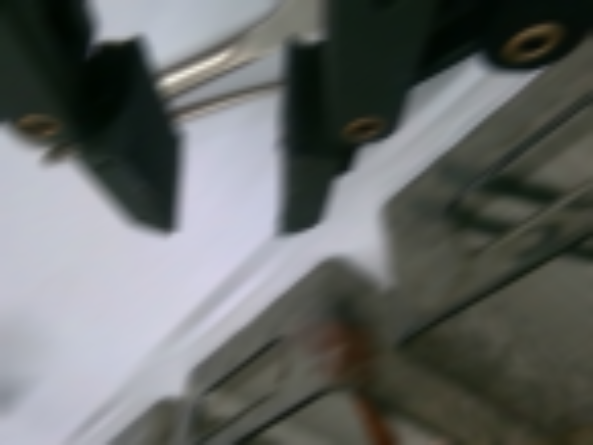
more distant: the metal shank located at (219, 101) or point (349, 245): Point (349, 245)
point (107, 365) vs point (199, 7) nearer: Point (199, 7)
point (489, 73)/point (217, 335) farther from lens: Point (217, 335)
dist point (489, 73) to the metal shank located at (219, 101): 106 millimetres
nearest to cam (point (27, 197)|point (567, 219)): Point (567, 219)
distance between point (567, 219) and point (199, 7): 140 millimetres
